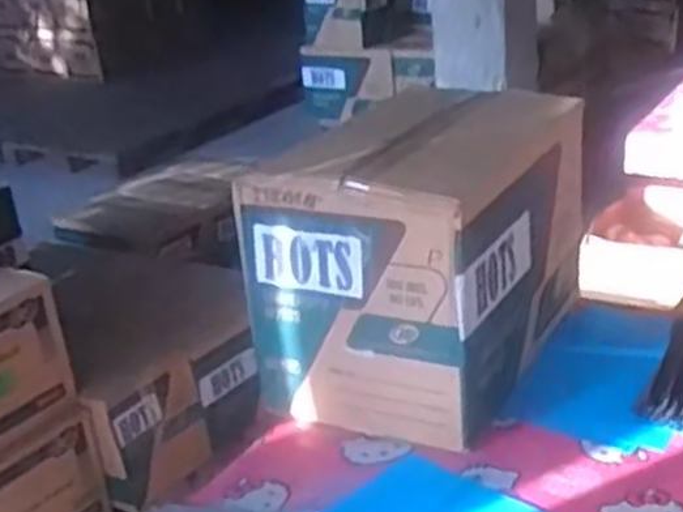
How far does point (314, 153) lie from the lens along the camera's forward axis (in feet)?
3.763

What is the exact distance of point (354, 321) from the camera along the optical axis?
1144mm

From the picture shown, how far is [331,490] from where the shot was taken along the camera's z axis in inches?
43.48

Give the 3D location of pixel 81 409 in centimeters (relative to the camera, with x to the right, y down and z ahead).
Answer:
(-59.7, 35.8, 234.7)

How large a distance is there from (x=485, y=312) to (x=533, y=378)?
0.190 metres

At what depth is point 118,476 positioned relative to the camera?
2436mm

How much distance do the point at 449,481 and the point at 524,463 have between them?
0.286 feet

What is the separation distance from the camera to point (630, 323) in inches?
53.70

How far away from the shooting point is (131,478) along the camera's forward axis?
247.8 cm

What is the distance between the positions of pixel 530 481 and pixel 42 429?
1.542 m

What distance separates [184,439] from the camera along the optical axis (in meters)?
2.553

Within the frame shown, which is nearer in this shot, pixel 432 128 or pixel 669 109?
pixel 432 128

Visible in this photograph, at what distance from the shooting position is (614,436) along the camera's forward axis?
1133 mm

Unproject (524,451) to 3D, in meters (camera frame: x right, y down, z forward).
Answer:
(0.211, 0.226, 1.116)

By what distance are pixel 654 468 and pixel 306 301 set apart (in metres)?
0.444

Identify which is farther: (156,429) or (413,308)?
(156,429)

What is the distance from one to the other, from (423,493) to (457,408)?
102 millimetres

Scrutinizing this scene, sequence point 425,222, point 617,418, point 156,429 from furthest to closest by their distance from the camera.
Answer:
point 156,429 > point 617,418 > point 425,222

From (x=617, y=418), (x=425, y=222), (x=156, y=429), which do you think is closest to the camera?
(x=425, y=222)

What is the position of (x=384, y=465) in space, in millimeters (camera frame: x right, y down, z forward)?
(50, 244, 1139)

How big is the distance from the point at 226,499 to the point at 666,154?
5.680 feet

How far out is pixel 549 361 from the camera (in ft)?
4.256

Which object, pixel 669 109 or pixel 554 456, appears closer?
pixel 554 456
